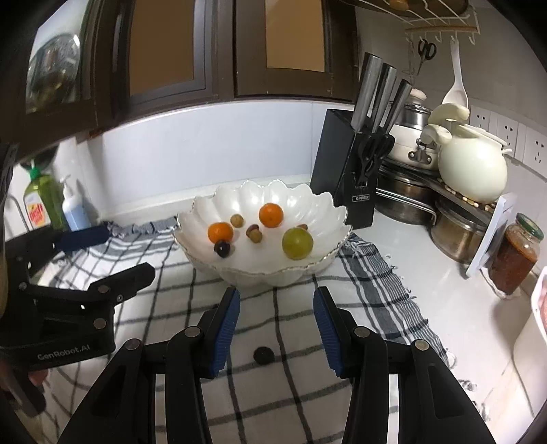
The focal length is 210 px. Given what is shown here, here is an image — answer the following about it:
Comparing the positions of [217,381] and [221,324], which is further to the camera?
[217,381]

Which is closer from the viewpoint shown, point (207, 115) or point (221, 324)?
point (221, 324)

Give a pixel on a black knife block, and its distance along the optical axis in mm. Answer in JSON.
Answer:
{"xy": [352, 164], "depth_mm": 342}

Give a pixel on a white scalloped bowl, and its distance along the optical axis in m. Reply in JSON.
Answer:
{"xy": [328, 208], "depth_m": 0.378}

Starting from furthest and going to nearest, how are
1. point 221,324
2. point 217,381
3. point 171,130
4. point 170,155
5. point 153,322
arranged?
point 170,155 → point 171,130 → point 153,322 → point 217,381 → point 221,324

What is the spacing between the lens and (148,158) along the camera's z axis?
1.290 ft

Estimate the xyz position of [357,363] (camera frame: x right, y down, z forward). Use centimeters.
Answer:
(3.0, 4.8, 6.3)

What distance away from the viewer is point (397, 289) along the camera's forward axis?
27.3 centimetres

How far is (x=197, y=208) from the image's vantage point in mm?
379

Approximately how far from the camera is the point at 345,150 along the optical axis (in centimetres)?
32.4

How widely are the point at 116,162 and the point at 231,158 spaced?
287mm

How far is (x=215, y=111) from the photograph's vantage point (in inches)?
15.17

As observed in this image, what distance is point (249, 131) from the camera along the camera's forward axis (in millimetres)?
432

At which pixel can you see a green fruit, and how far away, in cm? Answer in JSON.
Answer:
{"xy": [297, 243], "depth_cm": 31.0}

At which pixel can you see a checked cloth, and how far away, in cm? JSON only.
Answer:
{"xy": [274, 393], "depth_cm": 16.9}

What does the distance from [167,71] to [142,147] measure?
0.862 feet

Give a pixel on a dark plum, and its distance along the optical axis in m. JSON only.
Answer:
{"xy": [222, 248], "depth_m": 0.329}

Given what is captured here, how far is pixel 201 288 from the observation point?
292 millimetres

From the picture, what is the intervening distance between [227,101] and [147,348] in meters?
0.516

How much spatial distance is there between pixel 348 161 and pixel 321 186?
11.4cm

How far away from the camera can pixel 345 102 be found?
0.505m

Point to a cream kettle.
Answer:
(472,167)

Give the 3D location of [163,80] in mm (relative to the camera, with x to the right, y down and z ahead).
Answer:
(-316, -435, 407)
